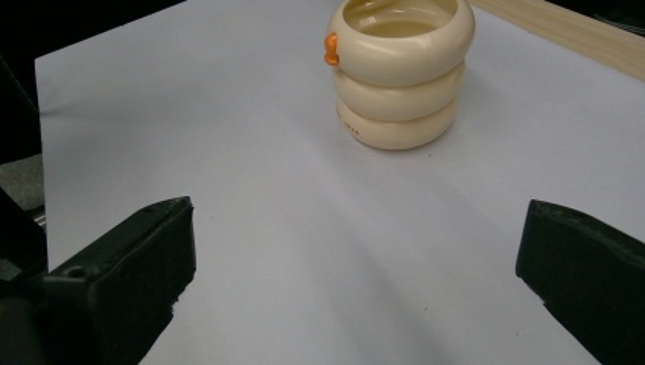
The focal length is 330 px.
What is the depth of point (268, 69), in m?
0.376
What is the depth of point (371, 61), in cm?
21.2
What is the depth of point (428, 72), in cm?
21.2
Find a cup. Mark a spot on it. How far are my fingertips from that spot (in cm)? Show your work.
Where the fingertips would meet: pixel (347, 208), depth ~ 11.2 cm
Cup: pixel (399, 69), depth ~ 21.0 cm
Forward = object depth - fingertip depth = 21.0 - 11.2 = 9.8 cm
Right of the fingertips ~ 4.1 cm
Down from the fingertips ~ -8.1 cm
Distance = sqrt(forward**2 + right**2 + down**2) = sqrt(9.8**2 + 4.1**2 + (-8.1)**2) = 13.4 cm
